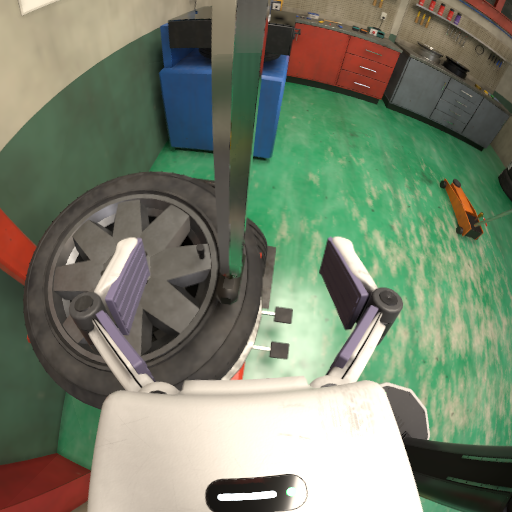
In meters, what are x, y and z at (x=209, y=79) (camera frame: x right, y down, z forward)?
(-0.282, -1.070, 1.297)

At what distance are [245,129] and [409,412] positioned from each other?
1.273m

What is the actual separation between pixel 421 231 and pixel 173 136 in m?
2.018

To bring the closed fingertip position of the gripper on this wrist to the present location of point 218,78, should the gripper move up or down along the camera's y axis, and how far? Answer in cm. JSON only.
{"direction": "up", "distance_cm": 11.3}

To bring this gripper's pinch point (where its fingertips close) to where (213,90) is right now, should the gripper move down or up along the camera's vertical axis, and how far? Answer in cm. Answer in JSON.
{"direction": "up", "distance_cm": 11.0}

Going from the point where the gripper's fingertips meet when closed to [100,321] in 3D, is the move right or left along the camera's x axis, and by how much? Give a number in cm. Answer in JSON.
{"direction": "left", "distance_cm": 4.5}

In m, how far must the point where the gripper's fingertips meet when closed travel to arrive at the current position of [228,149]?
0.094

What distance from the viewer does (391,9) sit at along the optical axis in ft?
6.059

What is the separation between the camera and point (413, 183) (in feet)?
6.490

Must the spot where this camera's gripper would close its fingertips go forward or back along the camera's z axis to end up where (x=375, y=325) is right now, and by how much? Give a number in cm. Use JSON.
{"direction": "back", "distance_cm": 5.0}

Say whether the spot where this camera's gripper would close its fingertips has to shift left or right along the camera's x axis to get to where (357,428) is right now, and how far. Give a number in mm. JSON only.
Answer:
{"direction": "right", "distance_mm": 33}

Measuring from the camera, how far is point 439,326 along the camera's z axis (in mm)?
1348

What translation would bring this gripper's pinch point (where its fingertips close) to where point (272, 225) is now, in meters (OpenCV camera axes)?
(0.113, -0.188, 1.455)

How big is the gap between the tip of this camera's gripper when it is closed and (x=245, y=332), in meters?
0.334

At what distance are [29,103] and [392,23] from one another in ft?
12.584

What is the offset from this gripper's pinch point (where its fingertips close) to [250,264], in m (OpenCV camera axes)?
(0.000, 0.017, 0.361)

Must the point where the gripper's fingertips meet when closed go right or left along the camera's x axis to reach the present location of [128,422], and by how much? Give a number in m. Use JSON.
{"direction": "left", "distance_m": 0.016}

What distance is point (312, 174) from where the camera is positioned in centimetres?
185.6

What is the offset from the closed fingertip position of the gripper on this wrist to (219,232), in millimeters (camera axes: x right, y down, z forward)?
(-32, -27, 163)

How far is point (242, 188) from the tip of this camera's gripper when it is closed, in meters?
0.110
